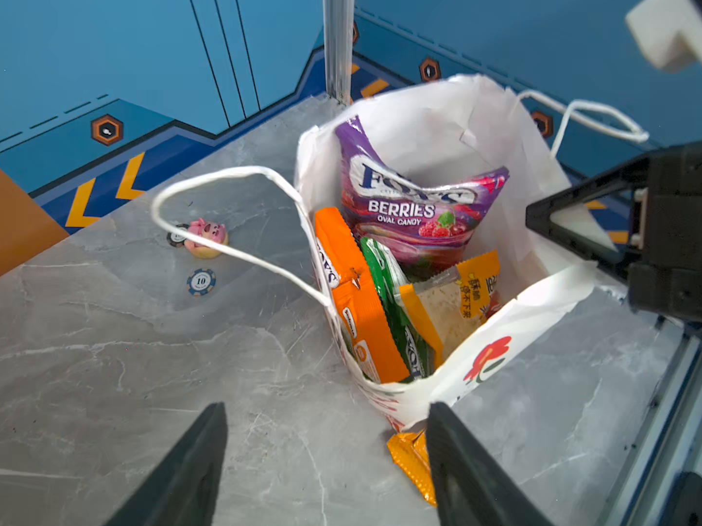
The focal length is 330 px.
> Horizontally, is the gripper to the left or right of the yellow packet at pixel (472, 287) in the frame?
left
> In the camera image, is the orange packet at pixel (357, 313) up or down from the purple packet at pixel (418, 212)?
down
> Which should be considered farther from the gripper's fingertips, the paper bag at pixel (427, 117) or the blue chip?
the blue chip
> Relative to the yellow packet at pixel (472, 287), which way is the orange packet at pixel (357, 313) in the photo: right or left?
left
> The gripper won't move. Which way, right or left in this image, does the purple packet at pixel (418, 212) have to travel to get in line with it?
left
> Seen from the camera, does the yellow packet at pixel (472, 287) appear farther or closer than the blue chip?
closer
> If someone dragged the blue chip to the orange packet at pixel (357, 313), would that drag bring the object closer to the camera or farther from it?
closer
